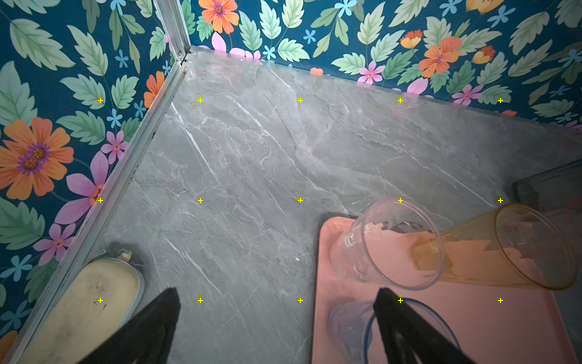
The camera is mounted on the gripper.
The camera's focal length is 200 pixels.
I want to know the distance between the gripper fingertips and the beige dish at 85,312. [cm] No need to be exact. 27 cm.
